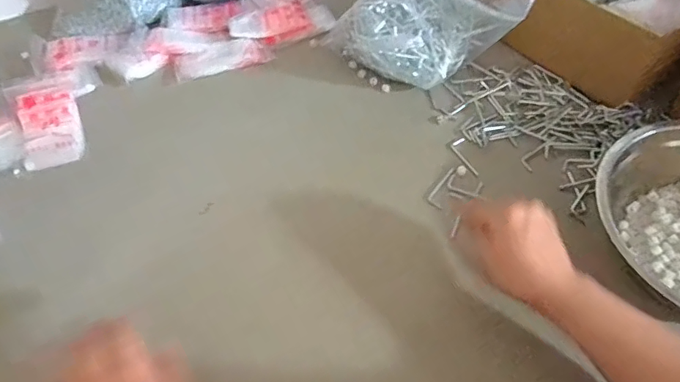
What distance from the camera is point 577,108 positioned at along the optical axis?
0.629 m

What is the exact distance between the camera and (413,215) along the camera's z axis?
0.577 meters

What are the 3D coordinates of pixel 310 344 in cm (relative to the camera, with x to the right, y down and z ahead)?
(-2.8, 14.9, 48.6)

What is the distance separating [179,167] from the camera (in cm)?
63.8

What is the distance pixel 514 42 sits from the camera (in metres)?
0.708

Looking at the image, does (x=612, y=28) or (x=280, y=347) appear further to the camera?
(x=612, y=28)

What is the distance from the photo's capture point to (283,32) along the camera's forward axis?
0.770 metres

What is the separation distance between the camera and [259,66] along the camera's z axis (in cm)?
72.8

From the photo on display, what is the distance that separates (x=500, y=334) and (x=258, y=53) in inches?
19.96

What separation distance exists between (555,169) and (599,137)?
0.071m

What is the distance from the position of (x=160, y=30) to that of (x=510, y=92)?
20.74 inches

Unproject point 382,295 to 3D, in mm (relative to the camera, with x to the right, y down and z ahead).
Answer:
(45, 108, 514)

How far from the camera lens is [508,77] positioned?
692mm

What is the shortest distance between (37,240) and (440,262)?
450 mm

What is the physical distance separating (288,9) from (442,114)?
0.305 meters

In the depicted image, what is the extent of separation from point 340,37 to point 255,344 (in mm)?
473

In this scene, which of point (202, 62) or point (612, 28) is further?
point (202, 62)

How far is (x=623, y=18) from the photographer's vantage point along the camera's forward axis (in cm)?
56.9

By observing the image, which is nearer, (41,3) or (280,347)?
(280,347)

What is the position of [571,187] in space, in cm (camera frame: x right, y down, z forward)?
(27.2, -0.4, 57.7)

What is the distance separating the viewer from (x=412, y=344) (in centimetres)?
48.8

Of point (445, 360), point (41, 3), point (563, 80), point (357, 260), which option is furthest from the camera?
point (41, 3)

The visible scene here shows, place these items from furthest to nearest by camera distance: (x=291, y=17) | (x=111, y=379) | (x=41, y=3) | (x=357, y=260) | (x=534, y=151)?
(x=41, y=3)
(x=291, y=17)
(x=534, y=151)
(x=357, y=260)
(x=111, y=379)
